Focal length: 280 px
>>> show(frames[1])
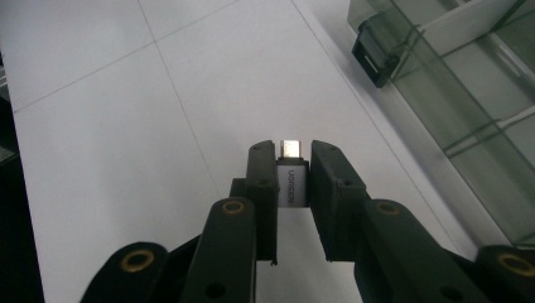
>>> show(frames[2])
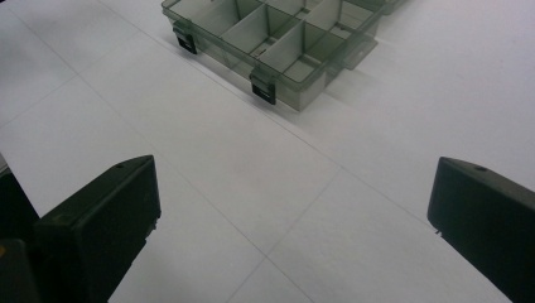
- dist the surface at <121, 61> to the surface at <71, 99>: 0.070 meters
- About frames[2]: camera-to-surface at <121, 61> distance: 0.322 meters
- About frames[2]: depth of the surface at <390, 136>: 0.233 meters
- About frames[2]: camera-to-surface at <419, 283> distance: 0.179 meters
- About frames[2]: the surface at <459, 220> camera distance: 0.079 meters
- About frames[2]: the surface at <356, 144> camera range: 0.233 meters
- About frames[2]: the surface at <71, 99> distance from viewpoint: 0.301 meters
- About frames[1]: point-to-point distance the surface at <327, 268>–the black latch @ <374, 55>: 0.105 meters
